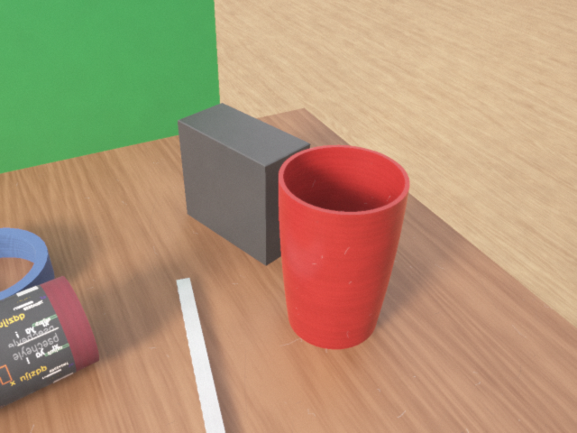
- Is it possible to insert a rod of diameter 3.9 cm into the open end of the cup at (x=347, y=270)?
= yes
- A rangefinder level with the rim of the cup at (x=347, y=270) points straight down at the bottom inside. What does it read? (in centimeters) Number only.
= 11.8
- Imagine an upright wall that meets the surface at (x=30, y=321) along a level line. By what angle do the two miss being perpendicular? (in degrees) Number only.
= 27
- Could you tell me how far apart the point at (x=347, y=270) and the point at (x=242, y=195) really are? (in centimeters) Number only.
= 13.3
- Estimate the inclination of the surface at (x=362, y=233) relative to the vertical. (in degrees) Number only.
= 1
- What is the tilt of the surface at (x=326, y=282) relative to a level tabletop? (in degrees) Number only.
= 86
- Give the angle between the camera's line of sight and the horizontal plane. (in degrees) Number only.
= 36
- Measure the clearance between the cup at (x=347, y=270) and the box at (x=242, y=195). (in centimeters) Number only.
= 3.4
